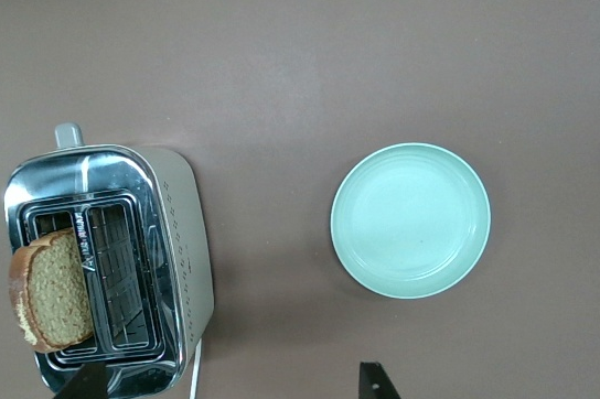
Determine whether the toaster is positioned to the right of the gripper in the frame.
no
Give the horizontal offset in the image from the fingertips to the slice. In centimetres, please. Count right as positive.
-17.8
How far forward, along the gripper's axis, is the slice from the tips of the jaws? In centimetres, please.
22.0
